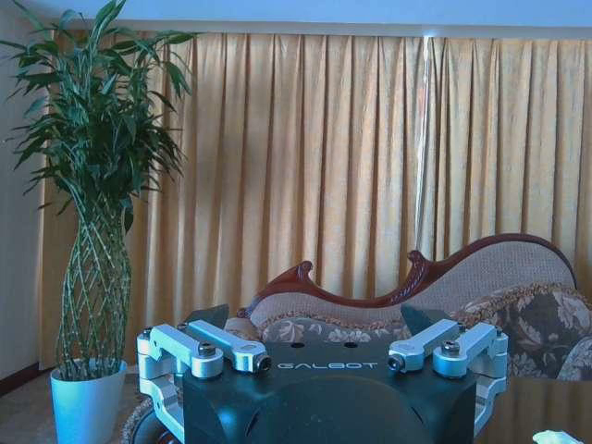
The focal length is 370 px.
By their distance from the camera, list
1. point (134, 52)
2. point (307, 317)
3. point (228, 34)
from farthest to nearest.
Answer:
point (228, 34), point (134, 52), point (307, 317)

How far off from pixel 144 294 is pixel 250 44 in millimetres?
1834

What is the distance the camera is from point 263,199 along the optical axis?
245.6 centimetres

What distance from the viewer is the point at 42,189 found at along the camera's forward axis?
2.44m

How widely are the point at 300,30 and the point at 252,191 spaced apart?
1096mm

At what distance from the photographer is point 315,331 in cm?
159.9

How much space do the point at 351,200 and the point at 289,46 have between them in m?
1.11

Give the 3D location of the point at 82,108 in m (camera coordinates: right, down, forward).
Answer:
(-0.974, -0.538, 1.641)

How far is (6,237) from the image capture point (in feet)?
7.22

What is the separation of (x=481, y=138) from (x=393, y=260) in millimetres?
1008

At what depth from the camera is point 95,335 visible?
5.705ft

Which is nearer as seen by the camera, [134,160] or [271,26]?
[134,160]

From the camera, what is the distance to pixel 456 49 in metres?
2.42

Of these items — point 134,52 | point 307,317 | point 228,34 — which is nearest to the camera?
point 307,317

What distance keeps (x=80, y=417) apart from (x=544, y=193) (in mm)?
2934

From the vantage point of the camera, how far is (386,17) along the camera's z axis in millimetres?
2127

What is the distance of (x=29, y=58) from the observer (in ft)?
5.96

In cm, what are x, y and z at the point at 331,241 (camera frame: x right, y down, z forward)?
(22.6, 9.7, 241.4)

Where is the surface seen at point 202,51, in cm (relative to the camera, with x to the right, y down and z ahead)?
(-64.6, -119.3, 245.7)

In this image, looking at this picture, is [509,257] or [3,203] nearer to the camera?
[509,257]

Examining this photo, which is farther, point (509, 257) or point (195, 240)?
point (195, 240)

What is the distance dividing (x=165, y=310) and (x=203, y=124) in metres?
1.28

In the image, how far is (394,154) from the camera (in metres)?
2.39
